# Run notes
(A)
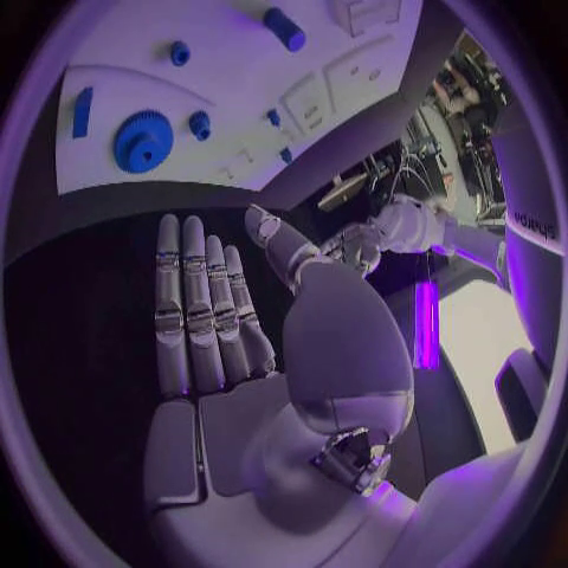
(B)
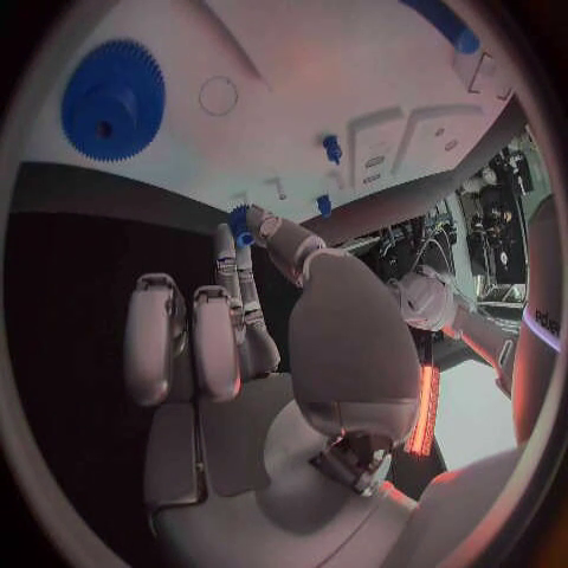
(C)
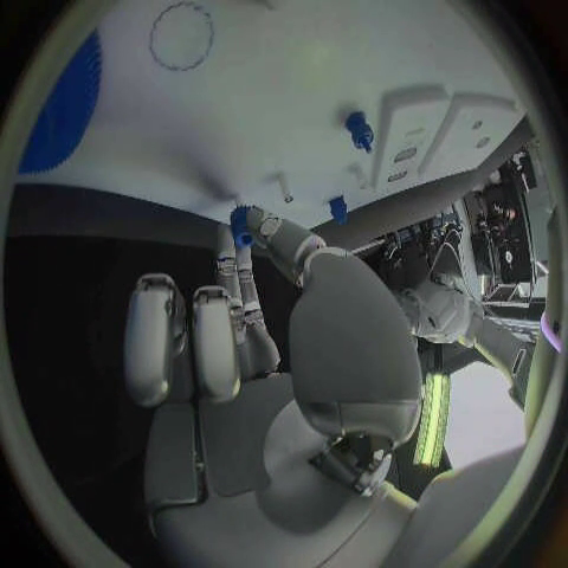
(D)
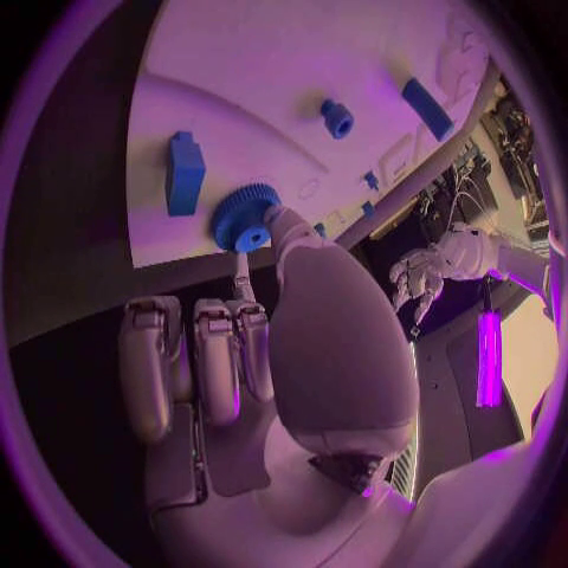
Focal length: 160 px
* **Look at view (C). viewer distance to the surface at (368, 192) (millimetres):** 181
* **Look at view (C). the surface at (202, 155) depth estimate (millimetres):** 79
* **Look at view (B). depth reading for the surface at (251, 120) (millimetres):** 91
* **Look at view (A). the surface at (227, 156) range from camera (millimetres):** 213
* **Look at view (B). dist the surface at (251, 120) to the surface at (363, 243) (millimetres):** 1573
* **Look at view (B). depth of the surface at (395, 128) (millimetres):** 103
